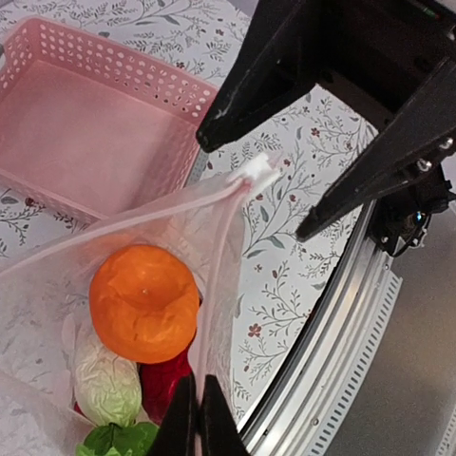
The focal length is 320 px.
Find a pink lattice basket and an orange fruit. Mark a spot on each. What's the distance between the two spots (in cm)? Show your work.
Pink lattice basket: pixel (84, 123), depth ~ 39.3 cm
Orange fruit: pixel (143, 290), depth ~ 19.8 cm
Offset across the image ~ 20.8 cm
Depth offset = 39.3 - 19.8 = 19.5 cm
Distance = sqrt(offset across the image**2 + depth offset**2) = sqrt(20.8**2 + 19.5**2) = 28.5 cm
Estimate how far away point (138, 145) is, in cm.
40.6
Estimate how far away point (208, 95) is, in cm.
37.9
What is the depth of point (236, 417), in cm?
35.1
